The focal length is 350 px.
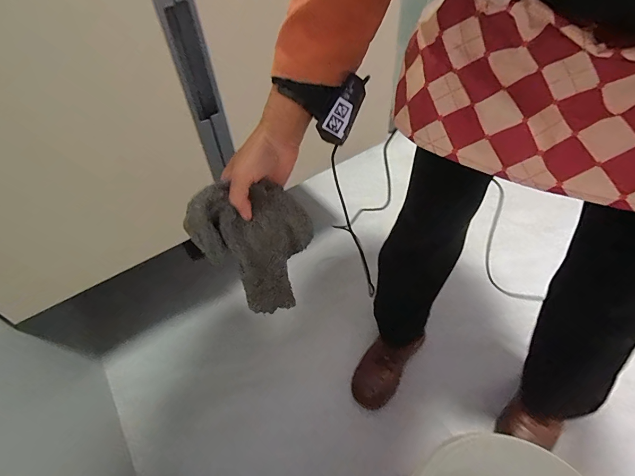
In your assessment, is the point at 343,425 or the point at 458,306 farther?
the point at 458,306

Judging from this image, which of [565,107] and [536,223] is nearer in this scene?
[565,107]

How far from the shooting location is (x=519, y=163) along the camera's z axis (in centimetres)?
41.3

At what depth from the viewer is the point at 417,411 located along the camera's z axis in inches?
30.79

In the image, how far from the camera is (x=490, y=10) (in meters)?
0.354

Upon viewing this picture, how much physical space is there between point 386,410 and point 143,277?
685 millimetres

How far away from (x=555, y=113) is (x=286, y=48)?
30.9 centimetres

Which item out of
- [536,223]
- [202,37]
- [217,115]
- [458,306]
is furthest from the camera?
[536,223]

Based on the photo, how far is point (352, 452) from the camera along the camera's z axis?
760mm

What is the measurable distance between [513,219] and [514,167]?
81.4 cm

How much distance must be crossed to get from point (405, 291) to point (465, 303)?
0.298m

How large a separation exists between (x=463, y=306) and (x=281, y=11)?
0.753 metres

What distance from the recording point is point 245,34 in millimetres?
505

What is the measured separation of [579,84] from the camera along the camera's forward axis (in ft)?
1.226

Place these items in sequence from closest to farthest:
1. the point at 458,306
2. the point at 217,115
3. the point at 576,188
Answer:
the point at 576,188
the point at 217,115
the point at 458,306

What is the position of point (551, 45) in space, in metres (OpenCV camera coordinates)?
(0.237, -0.194, 0.357)

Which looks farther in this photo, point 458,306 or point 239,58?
point 458,306

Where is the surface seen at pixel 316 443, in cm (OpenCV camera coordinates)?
(-0.2, 45.5, 78.0)

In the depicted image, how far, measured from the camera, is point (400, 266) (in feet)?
2.179

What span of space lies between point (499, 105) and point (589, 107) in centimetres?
9.0

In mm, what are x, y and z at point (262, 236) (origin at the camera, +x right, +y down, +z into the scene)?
(-63, -2, 404)

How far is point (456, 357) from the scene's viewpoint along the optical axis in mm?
832

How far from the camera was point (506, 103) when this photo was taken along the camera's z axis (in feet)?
1.296
